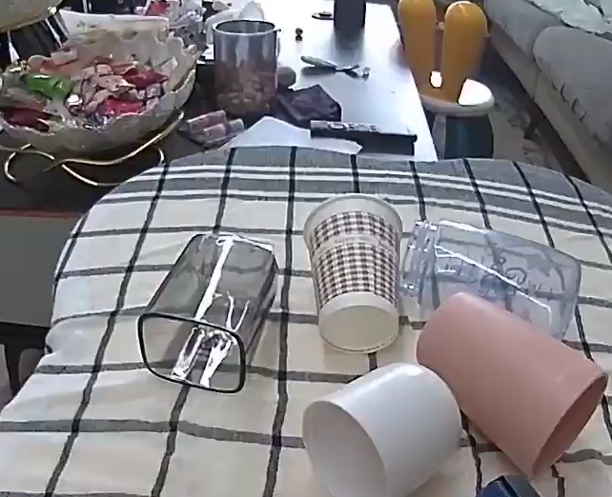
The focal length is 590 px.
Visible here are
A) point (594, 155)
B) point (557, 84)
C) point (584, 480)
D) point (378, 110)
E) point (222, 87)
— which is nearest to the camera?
point (584, 480)

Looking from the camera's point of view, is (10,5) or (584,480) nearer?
(584,480)

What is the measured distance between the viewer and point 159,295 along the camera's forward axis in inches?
13.38

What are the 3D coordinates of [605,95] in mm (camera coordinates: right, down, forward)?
(719, -377, 1238)

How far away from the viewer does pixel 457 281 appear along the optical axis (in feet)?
1.241

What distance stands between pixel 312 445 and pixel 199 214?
0.261m

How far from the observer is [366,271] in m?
0.372

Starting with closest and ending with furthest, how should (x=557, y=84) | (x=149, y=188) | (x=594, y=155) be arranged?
(x=149, y=188)
(x=594, y=155)
(x=557, y=84)

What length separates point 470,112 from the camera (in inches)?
57.55

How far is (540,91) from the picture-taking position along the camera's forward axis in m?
1.734

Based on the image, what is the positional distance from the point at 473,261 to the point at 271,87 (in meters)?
0.600

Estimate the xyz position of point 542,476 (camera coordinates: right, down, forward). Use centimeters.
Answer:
(14.6, 13.2, 31.3)

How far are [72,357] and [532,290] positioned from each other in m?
0.310

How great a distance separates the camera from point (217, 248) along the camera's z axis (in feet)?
1.245

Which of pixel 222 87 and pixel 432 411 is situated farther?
pixel 222 87

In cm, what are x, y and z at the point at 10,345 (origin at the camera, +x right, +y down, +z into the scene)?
(-45.9, 14.4, 82.0)

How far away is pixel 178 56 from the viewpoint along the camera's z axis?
2.612 ft

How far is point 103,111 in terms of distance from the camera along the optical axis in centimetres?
70.3

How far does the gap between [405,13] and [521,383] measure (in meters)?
1.243

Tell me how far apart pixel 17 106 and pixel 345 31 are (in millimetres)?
910

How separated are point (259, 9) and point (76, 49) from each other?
40.2cm

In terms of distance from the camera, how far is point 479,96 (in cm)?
147.1

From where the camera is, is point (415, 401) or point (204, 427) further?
point (204, 427)
